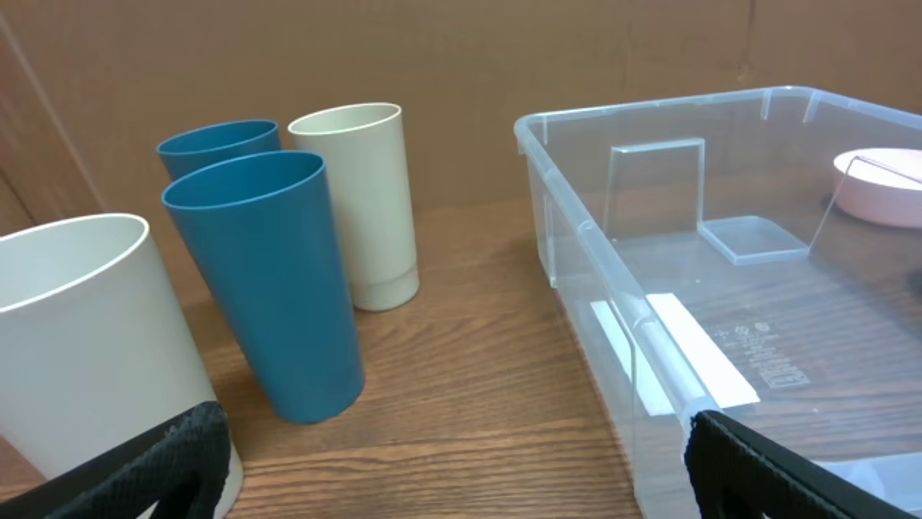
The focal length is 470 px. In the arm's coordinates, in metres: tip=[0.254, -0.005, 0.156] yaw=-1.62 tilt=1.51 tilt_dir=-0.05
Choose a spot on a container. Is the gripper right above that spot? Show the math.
Container: at (741, 296)
Spot straight below the gripper: below the image
Gap right in the image ≈ 0.217 m
Gap up in the image ≈ 0.251 m
Image right, in the arm's axes = (cos(yaw), sin(yaw)) = (cos(-1.62), sin(-1.62)) = (-0.049, -0.999)
Image up, in the arm's axes = (-sin(yaw), cos(yaw)) = (0.999, -0.049)
Move = gap right × image right + gap up × image up = 0.217 × (-0.049, -0.999) + 0.251 × (0.999, -0.049) = (0.240, -0.229) m
Target = tip + move = (0.254, -0.005) + (0.240, -0.229) = (0.494, -0.234) m
Length of the move = √(0.240² + (-0.229)²) = 0.332 m
Lined up (within 0.02 m)? 0.332 ≥ 0.02, so no
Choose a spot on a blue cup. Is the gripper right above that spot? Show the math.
Blue cup: at (248, 206)
Spot straight below the gripper: below the image
Gap right in the image ≈ -0.105 m
Gap up in the image ≈ 0.148 m
Image right, in the arm's axes = (cos(yaw), sin(yaw)) = (cos(-1.62), sin(-1.62)) = (-0.049, -0.999)
Image up, in the arm's axes = (-sin(yaw), cos(yaw)) = (0.999, -0.049)
Move = gap right × image right + gap up × image up = -0.105 × (-0.049, -0.999) + 0.148 × (0.999, -0.049) = (0.153, 0.098) m
Target = tip + move = (0.254, -0.005) + (0.153, 0.098) = (0.407, 0.093) m
Length of the move = √(0.153² + 0.098²) = 0.182 m
Lined up (within 0.02 m)? 0.182 ≥ 0.02, so no
